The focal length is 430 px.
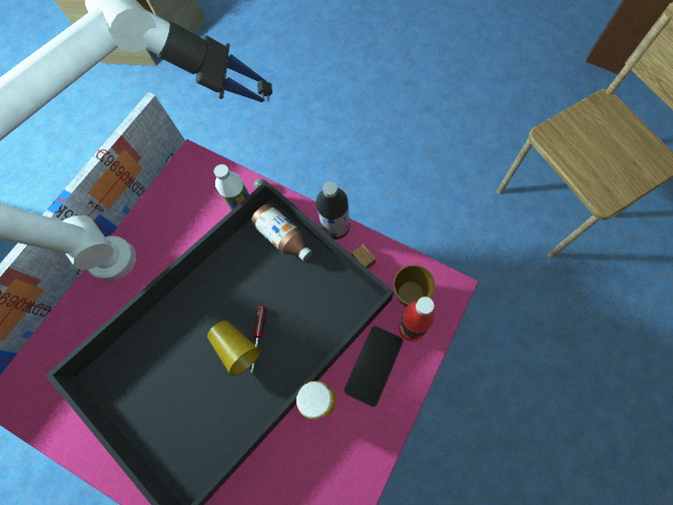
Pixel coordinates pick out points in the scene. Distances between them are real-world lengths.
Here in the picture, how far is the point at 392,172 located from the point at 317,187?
367mm

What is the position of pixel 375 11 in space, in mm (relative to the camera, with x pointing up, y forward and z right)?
(1373, 2454, 221)

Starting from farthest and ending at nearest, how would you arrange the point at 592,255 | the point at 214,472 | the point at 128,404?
the point at 592,255 > the point at 128,404 > the point at 214,472

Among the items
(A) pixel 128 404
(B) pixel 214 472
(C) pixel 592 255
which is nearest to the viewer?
(B) pixel 214 472

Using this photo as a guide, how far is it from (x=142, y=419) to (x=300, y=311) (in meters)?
0.39

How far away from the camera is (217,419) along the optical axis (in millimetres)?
927

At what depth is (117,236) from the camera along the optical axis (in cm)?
105.3

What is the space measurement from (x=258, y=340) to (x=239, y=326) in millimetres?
55

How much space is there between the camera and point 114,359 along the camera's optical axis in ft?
3.23

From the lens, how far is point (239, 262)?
104.4cm

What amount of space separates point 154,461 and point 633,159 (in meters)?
1.77

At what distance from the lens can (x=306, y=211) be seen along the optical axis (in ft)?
3.55

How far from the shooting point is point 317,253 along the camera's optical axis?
3.411 ft

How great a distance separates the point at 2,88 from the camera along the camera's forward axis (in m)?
0.68

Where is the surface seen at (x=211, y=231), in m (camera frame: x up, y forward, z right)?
(0.046, 0.996, -0.279)

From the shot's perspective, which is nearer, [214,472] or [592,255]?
[214,472]

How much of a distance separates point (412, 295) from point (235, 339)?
398mm

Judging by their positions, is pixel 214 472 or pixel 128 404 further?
pixel 128 404

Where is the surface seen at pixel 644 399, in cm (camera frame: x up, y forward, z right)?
(-59.7, 167.2, 125.2)

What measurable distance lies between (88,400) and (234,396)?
11.70 inches

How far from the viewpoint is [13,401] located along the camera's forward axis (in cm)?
97.1

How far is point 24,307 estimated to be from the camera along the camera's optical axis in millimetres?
1008
